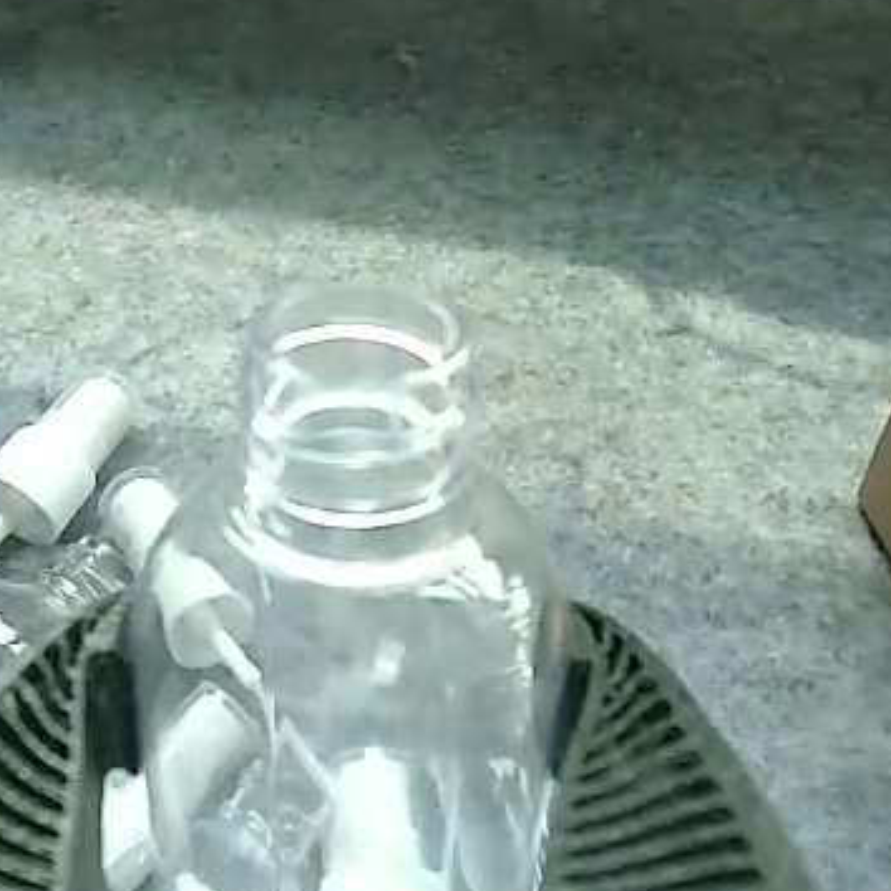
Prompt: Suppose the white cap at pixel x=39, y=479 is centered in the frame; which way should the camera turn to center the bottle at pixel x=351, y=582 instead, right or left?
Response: Right

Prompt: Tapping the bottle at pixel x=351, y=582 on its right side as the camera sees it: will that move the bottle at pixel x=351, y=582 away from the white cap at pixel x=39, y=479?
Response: No

